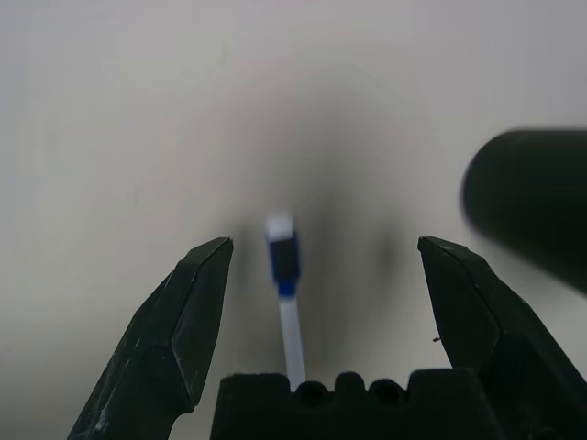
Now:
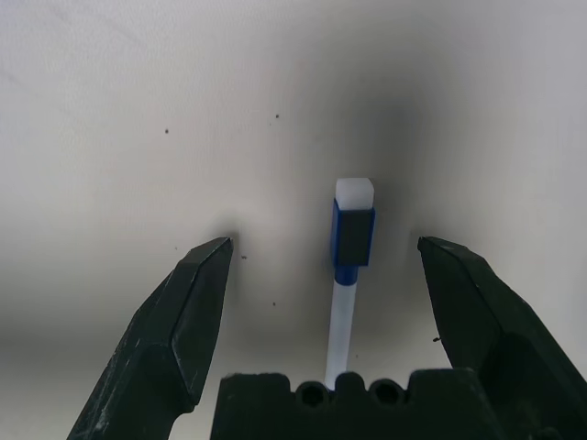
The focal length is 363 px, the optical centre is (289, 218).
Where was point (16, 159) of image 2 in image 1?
[16, 228]
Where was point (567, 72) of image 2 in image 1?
[398, 123]
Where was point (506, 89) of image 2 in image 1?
[364, 137]
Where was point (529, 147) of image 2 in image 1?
[391, 172]
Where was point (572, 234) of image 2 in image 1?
[441, 230]
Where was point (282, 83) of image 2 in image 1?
[213, 150]
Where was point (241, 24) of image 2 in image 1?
[181, 116]
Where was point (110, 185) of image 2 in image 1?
[92, 239]
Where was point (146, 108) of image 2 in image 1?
[118, 178]
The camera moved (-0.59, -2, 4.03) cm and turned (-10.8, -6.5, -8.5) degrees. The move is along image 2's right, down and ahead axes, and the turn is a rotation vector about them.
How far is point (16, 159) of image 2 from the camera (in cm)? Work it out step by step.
In image 1: (16, 228)
Lens distortion: small
Corrected for the turn = (16, 228) rotated by (10.8, 6.5, 8.5) degrees = (77, 125)
Disparity in x = 77 - 16 = 61 px
Pixels from centre = 77 - 289 = -212 px
Depth = (focal length · move right - pixels from centre · move ahead) / disparity = (363 · (-0.59) - (-212) · 4.03) / 61 = (-214.17 - (-854.36)) / 61 = 640.19 / 61 = 10.5 cm
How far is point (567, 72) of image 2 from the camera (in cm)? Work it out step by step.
In image 1: (398, 123)
Lens distortion: small
Corrected for the turn = (398, 123) rotated by (10.8, 6.5, 8.5) degrees = (474, 62)
Disparity in x = 474 - 567 = -93 px
Pixels from centre = 474 - 289 = 185 px
Depth = (focal length · move right - pixels from centre · move ahead) / disparity = (363 · (-0.59) - 185 · 4.03) / (-93) = (-214.17 - 745.55) / (-93) = -959.72 / (-93) = 10.3 cm
